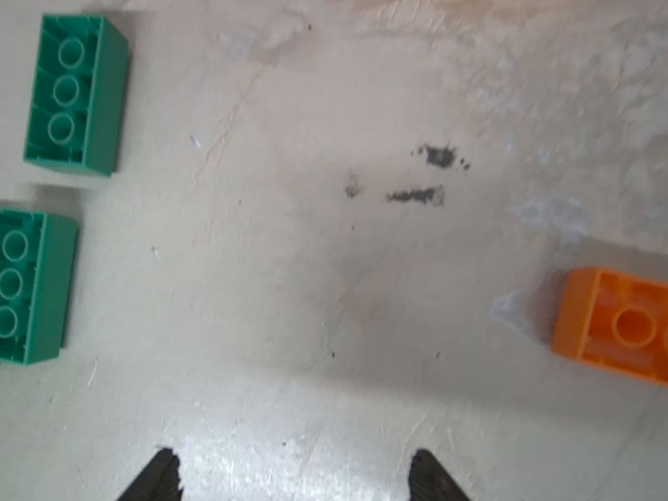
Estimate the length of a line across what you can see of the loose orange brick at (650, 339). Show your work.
Physical size ≈ 3.1 cm
Edges: (641, 378), (665, 283)
Apparent size = √((665 − 641)² + (378 − 283)²) = 98 px
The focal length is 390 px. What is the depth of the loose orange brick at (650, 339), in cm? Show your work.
Depth = focal length × physical size / apparent size = 390 × 3.1 / 98 = 12.3 cm
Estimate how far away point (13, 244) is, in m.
0.176
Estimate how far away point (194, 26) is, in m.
0.186
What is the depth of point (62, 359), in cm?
19.0
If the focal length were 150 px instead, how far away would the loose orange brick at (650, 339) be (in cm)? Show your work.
Depth = focal length × physical size / apparent size = 150 × 3.1 / 98 = 4.7 cm
